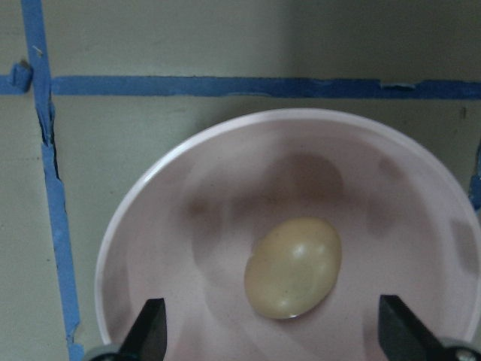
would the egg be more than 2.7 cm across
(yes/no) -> yes
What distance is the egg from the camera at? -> I'd estimate 16.6 cm.
